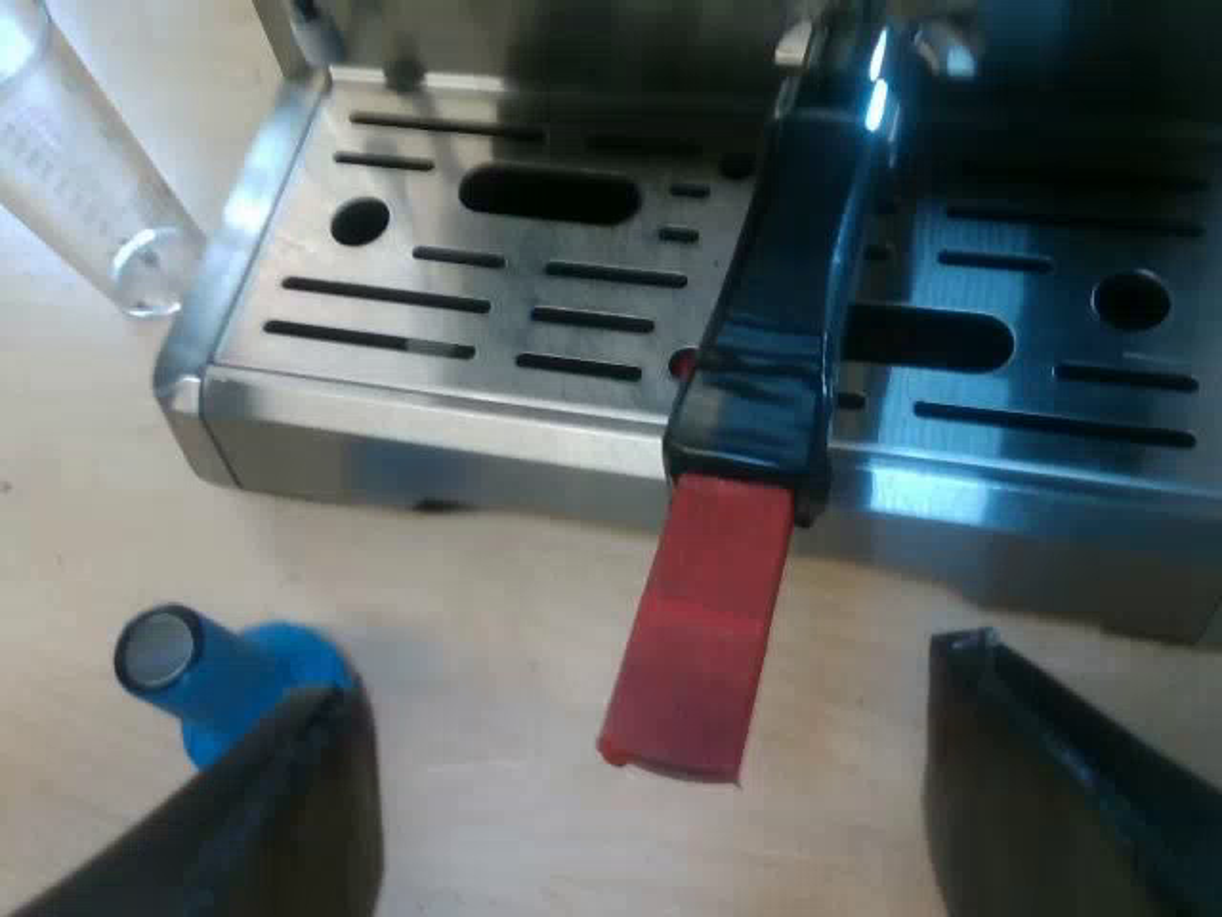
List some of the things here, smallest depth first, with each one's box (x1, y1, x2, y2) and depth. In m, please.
blue coffee tamper: [115, 604, 355, 770]; 0.298 m
silver espresso machine: [155, 0, 1222, 644]; 0.346 m
clear plastic cup: [0, 0, 204, 317]; 0.360 m

